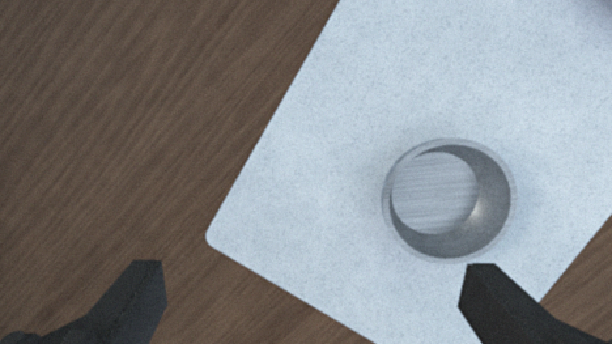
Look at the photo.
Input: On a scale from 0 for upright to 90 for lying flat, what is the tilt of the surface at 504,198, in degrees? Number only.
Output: 8
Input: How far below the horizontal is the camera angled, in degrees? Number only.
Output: 80
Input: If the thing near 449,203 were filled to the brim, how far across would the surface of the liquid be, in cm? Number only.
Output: 7
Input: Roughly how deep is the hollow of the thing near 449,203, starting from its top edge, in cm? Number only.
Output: 2
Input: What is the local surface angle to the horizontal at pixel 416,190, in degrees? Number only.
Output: 0
